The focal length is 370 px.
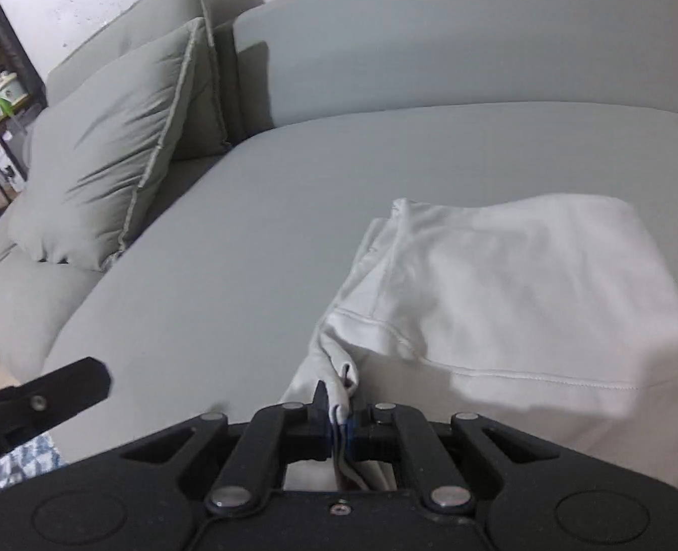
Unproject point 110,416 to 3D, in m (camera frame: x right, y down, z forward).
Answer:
(-0.184, 0.110, 0.243)

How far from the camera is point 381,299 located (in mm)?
181

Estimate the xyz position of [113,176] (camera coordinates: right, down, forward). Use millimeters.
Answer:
(-354, -162, 494)

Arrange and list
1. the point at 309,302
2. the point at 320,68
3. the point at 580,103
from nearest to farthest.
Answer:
1. the point at 309,302
2. the point at 580,103
3. the point at 320,68

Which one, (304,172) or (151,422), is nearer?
(151,422)

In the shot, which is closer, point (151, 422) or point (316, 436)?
point (316, 436)

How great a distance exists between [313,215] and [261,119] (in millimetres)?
416

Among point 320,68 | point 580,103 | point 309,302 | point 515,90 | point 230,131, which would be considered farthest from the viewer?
point 230,131

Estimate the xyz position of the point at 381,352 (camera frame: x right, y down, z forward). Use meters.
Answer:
(0.018, 0.033, 0.155)

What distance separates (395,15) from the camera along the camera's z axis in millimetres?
472

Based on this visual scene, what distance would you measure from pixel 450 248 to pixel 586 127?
0.304m

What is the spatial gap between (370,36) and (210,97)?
325 millimetres

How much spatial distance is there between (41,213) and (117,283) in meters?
0.368

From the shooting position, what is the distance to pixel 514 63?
425 millimetres

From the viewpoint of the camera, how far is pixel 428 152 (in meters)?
0.379

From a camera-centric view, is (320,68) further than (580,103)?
Yes

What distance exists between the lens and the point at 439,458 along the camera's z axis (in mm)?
67

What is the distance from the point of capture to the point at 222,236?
38.6 centimetres

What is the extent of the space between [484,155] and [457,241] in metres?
0.193

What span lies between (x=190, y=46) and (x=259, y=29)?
15.3 centimetres

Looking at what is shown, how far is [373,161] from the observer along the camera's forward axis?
1.320ft

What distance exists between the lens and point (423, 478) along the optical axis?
5.9 cm

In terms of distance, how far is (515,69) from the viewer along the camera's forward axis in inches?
16.83
